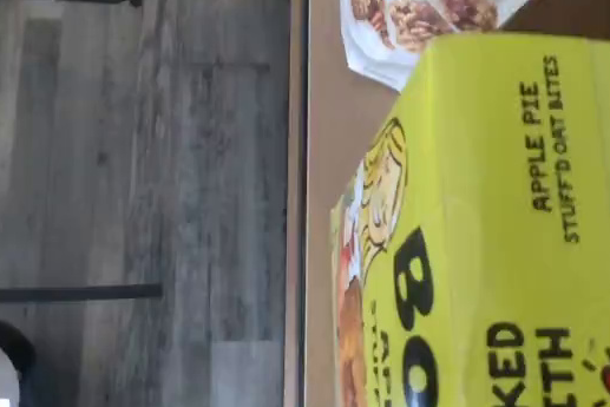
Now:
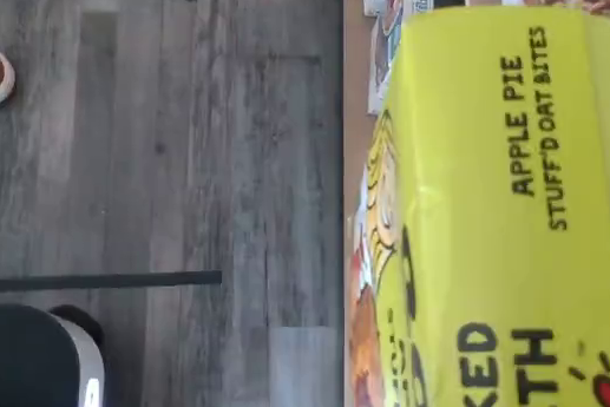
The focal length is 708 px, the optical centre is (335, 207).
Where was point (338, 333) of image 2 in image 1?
[280, 347]
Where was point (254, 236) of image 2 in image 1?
[197, 248]
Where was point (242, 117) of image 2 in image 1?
[188, 126]
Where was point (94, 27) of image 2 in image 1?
[37, 35]
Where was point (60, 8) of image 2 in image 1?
[3, 16]
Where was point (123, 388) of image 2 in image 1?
[58, 405]
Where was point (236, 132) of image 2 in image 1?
[181, 142]
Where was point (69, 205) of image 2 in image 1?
[6, 217]
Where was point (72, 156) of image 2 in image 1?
[11, 166]
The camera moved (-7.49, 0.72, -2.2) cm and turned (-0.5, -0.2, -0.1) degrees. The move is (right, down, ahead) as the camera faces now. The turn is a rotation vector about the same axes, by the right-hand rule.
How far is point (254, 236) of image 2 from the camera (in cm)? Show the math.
Match in image 1: (197, 248)
Lens distortion: small
Corrected for the turn = (197, 248) rotated by (0.5, 0.2, 0.1) degrees = (200, 242)
Disparity in x = 200 - 254 = -54 px
Pixels from centre = 200 - 335 = -135 px
Depth = (focal length · move right - pixels from centre · move ahead) / disparity = (708 · (-7.49) - (-135) · (-2.2)) / (-54) = (-5302.92 - 297) / (-54) = -5599.92 / (-54) = 103.7 cm
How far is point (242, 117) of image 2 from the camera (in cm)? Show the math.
Match in image 1: (188, 126)
Lens distortion: small
Corrected for the turn = (188, 126) rotated by (0.5, 0.2, 0.1) degrees = (191, 120)
Disparity in x = 191 - 242 = -51 px
Pixels from centre = 191 - 335 = -144 px
Depth = (focal length · move right - pixels from centre · move ahead) / disparity = (708 · (-7.49) - (-144) · (-2.2)) / (-51) = (-5302.92 - 316.8) / (-51) = -5619.72 / (-51) = 110.2 cm
